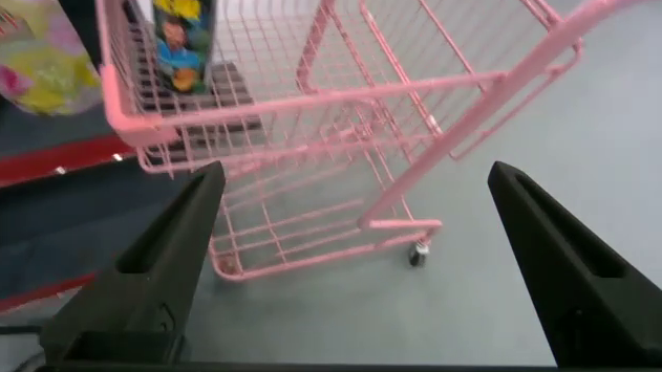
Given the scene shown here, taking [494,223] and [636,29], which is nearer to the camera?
[494,223]

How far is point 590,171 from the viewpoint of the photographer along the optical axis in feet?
4.21

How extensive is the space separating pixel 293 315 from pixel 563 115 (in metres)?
1.29

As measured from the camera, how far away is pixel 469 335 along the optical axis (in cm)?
93.5

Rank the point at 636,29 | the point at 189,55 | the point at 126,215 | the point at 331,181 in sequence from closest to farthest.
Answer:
the point at 189,55 → the point at 126,215 → the point at 331,181 → the point at 636,29

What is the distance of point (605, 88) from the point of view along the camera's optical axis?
1.49 metres

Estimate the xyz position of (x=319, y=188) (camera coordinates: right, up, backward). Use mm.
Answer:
(-35, -7, -1056)

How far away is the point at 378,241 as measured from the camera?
1.01 metres

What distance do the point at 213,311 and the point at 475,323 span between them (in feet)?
2.32

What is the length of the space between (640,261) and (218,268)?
135.2cm

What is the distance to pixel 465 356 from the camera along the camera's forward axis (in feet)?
2.99

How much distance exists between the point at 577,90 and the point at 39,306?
1959 millimetres

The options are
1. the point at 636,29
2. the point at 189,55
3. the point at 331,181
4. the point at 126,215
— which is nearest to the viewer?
the point at 189,55

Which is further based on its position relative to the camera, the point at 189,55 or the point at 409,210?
the point at 409,210

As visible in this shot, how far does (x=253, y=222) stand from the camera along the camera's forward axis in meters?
0.97

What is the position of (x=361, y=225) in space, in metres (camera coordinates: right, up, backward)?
(0.058, -0.077, -0.659)

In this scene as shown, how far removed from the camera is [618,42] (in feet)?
5.53

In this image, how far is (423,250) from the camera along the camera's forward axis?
0.96 metres

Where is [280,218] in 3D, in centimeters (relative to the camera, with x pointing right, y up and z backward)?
(-14.6, -9.5, -100.2)

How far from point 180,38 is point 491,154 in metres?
1.12

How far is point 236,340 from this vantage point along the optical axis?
2.831ft

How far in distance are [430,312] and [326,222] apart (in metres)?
0.38
